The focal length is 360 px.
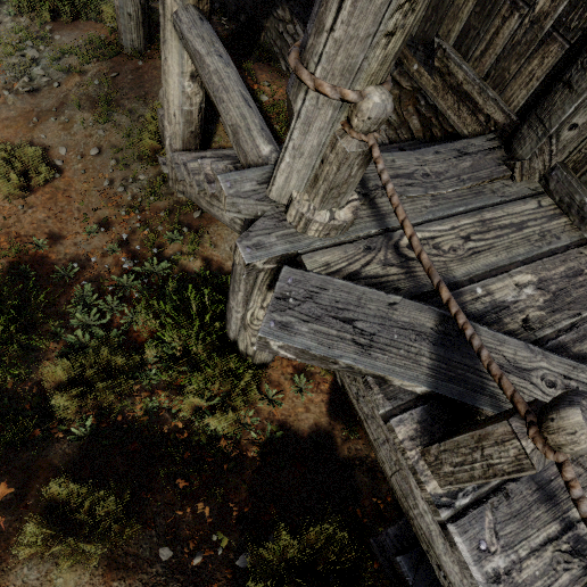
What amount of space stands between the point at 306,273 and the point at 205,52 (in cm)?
211

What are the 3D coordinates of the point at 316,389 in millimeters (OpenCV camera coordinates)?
(278, 1133, 4213)

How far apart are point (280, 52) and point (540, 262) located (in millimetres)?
5343

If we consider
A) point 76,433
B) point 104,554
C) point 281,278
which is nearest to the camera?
point 281,278

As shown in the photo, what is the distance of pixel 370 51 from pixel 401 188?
3.77 feet

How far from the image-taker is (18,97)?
217 inches

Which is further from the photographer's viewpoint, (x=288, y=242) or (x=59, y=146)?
(x=59, y=146)

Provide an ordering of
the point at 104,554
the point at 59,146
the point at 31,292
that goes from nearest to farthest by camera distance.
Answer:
1. the point at 104,554
2. the point at 31,292
3. the point at 59,146

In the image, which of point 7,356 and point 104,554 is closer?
point 104,554

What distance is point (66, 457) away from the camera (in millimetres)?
3221

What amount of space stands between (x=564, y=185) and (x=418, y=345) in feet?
6.86

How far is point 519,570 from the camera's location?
5.13ft

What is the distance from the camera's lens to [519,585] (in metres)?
1.53

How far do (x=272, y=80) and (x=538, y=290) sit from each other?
16.4 feet

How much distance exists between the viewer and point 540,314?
7.64 ft

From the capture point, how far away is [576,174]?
2863 millimetres

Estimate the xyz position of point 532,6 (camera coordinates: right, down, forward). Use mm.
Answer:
(1827, -2180, 2837)

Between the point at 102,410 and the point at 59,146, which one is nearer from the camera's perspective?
the point at 102,410

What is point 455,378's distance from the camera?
188 cm

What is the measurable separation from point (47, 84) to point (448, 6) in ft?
18.1

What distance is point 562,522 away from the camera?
170 centimetres

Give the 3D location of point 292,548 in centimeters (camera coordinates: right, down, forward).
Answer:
(0, 203, 280)

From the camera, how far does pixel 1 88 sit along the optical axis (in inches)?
218
